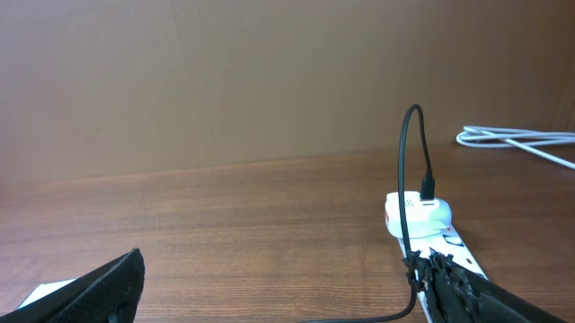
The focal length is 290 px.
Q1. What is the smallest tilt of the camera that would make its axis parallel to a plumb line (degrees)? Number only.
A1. 66

